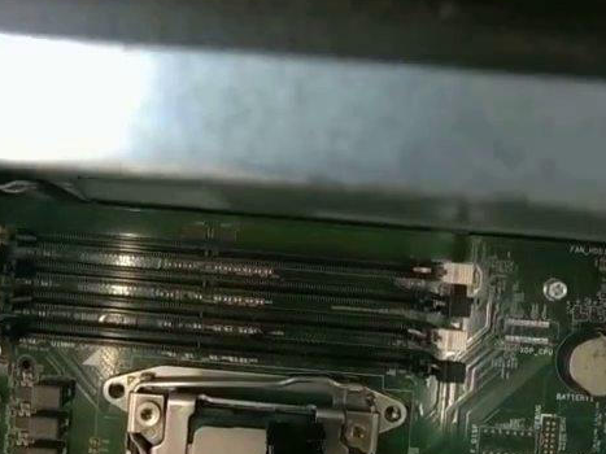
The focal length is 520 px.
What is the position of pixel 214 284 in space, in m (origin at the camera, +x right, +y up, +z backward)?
(-0.030, -0.019, -0.171)

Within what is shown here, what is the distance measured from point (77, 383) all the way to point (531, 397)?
15.5 cm

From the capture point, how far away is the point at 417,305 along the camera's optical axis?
0.568ft

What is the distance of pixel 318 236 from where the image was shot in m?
0.175

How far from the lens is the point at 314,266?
17.4 cm

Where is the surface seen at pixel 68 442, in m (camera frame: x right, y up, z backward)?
(-0.080, -0.074, -0.166)

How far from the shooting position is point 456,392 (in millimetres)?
177

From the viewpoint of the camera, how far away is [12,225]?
16.6 centimetres

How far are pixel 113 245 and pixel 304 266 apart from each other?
0.065 meters

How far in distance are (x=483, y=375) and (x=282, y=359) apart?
0.069 m

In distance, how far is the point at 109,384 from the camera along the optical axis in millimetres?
167

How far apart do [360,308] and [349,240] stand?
23mm

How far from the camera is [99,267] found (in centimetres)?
16.8

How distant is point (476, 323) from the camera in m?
0.179

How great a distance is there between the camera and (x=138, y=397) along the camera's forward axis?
165mm

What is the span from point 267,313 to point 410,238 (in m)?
0.054

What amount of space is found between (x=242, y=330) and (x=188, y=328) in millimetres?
18

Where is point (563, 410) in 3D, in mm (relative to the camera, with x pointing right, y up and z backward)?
(89, -63, -180)
